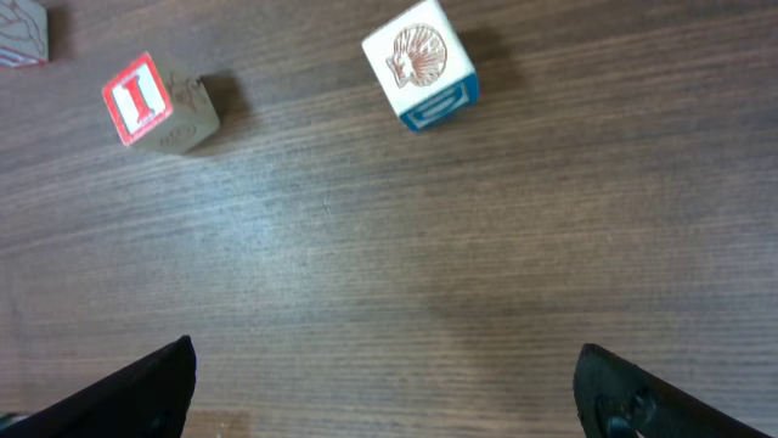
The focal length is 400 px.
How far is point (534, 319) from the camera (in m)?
0.152
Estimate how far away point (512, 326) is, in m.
0.154
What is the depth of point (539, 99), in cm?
15.1
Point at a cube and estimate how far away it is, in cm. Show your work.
Pixel: (415, 50)
Endpoints: (382, 87), (461, 44)
Size in the image = sqrt((461 - 382)^2 + (87 - 44)^2) = 90 px
True size ≈ 3.0 cm
Depth = focal length * true size / size in the image = 400 * 3.0 / 90 = 13.3 cm
